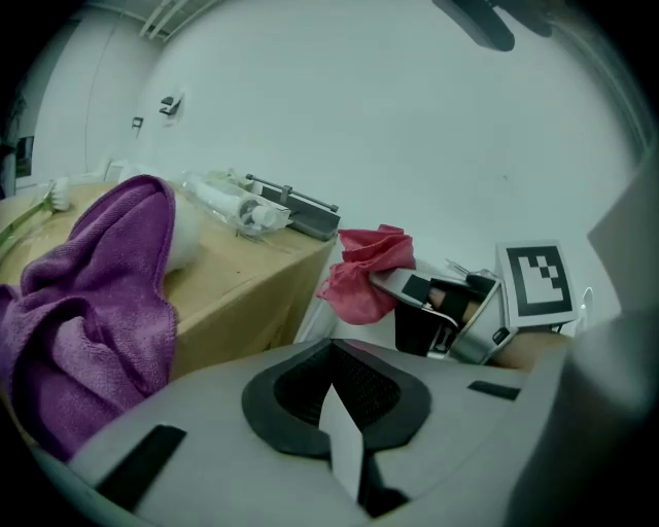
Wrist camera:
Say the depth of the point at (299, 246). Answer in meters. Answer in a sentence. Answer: From the lens, the point at (299, 246) is about 0.291 meters away.
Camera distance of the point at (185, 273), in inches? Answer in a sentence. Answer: From the viewpoint of this photo, the point at (185, 273) is 4.5 inches away.
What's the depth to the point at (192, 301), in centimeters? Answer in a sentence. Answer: In camera coordinates, the point at (192, 301) has a depth of 9.3 centimeters.
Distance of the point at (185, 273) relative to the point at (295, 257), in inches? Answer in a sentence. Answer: Between the point at (295, 257) and the point at (185, 273), the distance is 5.7 inches.
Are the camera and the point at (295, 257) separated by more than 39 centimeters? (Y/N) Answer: N.
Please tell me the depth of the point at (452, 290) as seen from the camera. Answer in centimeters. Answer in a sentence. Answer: The camera is separated from the point at (452, 290) by 10.5 centimeters.
